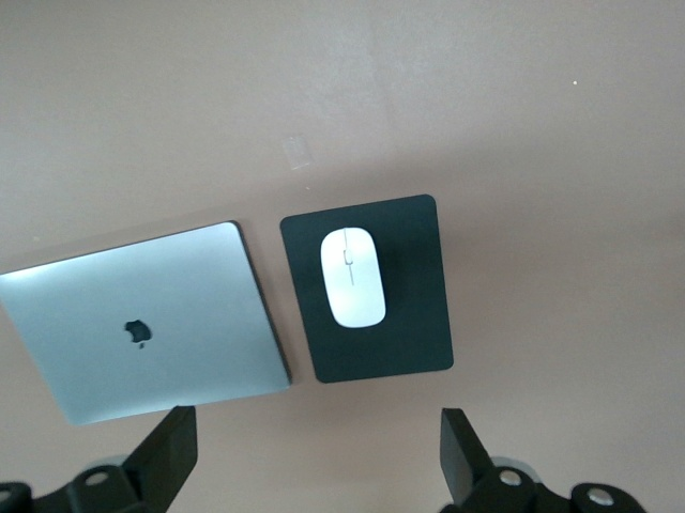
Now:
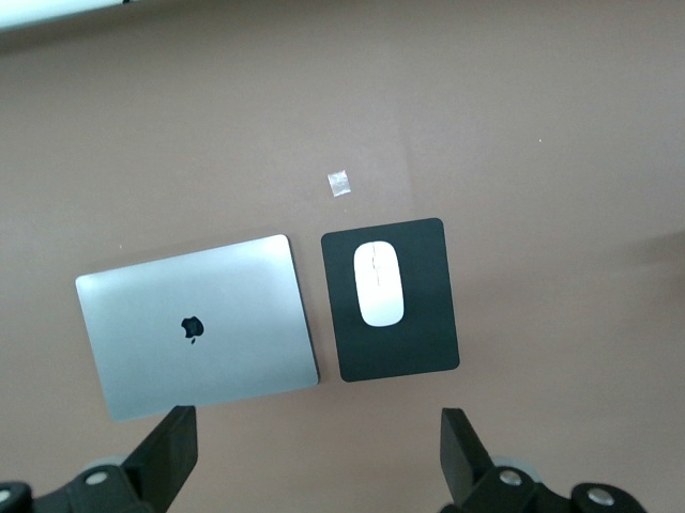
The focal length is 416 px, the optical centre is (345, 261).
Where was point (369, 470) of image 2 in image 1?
[352, 468]
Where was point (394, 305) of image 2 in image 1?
[373, 305]
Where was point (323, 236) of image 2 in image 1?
[283, 221]
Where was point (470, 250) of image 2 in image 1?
[469, 234]
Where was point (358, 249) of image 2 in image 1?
[326, 238]
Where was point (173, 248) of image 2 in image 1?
[101, 239]
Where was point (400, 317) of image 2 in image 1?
[382, 317]
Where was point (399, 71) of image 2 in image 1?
out of view
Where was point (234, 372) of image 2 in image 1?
[194, 377]
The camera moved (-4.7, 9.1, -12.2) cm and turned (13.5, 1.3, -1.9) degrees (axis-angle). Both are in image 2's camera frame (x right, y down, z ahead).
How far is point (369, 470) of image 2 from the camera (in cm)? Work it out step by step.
Match in image 1: (352, 468)
Lens distortion: small
Corrected for the turn = (352, 468) rotated by (-13.5, -1.3, 1.9) degrees = (333, 609)
Parallax in y = 609 - 470 = 139 px
Pixels from centre = 609 - 261 = 348 px
Depth = (focal length * move down - pixels from centre * move ahead) / parallax = (416 * 9.1 - 348 * (-12.2)) / 139 = (3785.6 - (-4245.6)) / 139 = 8031.2 / 139 = 57.8 cm
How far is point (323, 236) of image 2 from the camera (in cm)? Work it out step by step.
Match in image 1: (283, 221)
Lens distortion: small
Corrected for the turn = (283, 221) rotated by (-13.5, -1.3, 1.9) degrees = (273, 317)
Parallax in y = 317 - 236 = 81 px
Pixels from centre = 317 - 261 = 56 px
Depth = (focal length * move down - pixels from centre * move ahead) / parallax = (416 * 9.1 - 56 * (-12.2)) / 81 = (3785.6 - (-683.2)) / 81 = 4468.8 / 81 = 55.2 cm
